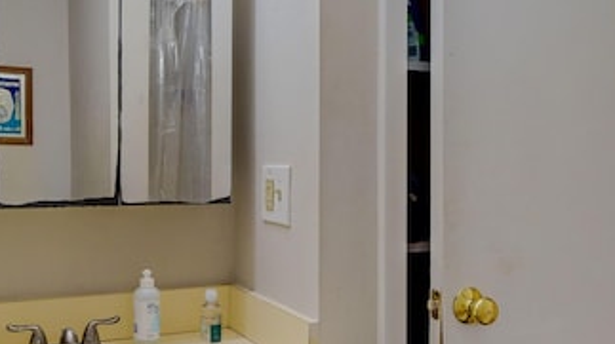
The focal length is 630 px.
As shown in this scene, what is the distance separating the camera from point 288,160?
50.8 inches

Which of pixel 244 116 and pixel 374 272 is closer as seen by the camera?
pixel 374 272

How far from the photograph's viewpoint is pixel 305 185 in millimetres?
1227

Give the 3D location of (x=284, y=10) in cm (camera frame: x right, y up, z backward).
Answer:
(-5, 33, -130)

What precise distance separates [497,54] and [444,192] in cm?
27

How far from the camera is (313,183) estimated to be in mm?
1198

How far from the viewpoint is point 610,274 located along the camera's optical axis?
4.28ft

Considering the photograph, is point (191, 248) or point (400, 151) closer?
point (400, 151)

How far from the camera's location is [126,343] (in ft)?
4.48

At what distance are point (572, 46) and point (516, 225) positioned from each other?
0.35 metres

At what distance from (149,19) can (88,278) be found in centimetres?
60

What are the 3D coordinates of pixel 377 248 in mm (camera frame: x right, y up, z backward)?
(127, -143, -1232)

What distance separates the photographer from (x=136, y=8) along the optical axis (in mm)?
1351

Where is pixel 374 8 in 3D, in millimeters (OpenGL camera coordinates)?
(121, 312, -1228)

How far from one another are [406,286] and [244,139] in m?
0.49

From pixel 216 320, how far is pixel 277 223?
25 cm

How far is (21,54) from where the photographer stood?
48.8 inches

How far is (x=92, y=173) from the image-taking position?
1.32m

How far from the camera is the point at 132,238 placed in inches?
55.3

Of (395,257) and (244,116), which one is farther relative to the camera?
(244,116)

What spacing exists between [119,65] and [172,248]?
44cm
